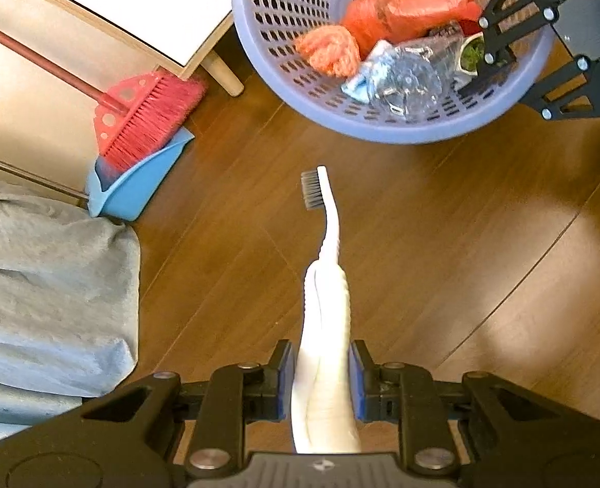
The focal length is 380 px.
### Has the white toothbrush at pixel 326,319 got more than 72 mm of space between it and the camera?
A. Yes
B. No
A. Yes

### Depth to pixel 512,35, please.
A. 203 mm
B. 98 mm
A. 203 mm

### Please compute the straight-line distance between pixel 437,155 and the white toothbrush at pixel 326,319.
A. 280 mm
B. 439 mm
A. 280 mm

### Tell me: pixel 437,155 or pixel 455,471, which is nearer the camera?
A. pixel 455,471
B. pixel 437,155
A. pixel 455,471

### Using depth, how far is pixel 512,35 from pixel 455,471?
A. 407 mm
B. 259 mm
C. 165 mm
B. 259 mm

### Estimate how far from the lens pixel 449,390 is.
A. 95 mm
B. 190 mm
A. 95 mm

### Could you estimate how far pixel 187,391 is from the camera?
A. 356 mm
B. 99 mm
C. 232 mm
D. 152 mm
B. 99 mm

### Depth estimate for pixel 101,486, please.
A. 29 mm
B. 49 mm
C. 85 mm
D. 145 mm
B. 49 mm

